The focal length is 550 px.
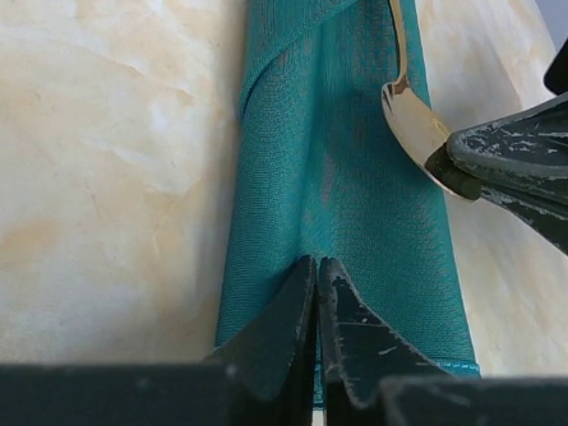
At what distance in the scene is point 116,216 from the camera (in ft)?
0.414

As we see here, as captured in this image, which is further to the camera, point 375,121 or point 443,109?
point 443,109

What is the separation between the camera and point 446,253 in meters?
0.170

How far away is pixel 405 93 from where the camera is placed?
0.583 feet

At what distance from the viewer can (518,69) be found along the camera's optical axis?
333 millimetres

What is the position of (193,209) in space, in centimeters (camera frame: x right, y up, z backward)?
(-2.3, 0.1, -14.1)

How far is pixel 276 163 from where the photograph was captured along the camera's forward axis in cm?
14.9

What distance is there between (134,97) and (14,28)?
0.029 metres

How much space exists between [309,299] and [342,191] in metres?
0.059

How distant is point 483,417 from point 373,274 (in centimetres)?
12.8

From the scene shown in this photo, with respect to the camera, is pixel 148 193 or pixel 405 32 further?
pixel 405 32

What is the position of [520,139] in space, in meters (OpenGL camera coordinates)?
(0.078, 0.024, -0.177)

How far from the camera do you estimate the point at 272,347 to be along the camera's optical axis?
0.087 meters

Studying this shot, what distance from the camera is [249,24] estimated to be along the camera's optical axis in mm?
167

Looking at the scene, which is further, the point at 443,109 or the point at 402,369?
the point at 443,109

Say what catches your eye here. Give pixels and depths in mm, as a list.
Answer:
- narrow teal case (329, 149): 169 mm
- yellowish-tan utensil (412, 117): 173 mm

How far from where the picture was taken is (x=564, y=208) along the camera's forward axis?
175 mm

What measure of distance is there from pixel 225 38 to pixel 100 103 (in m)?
0.050
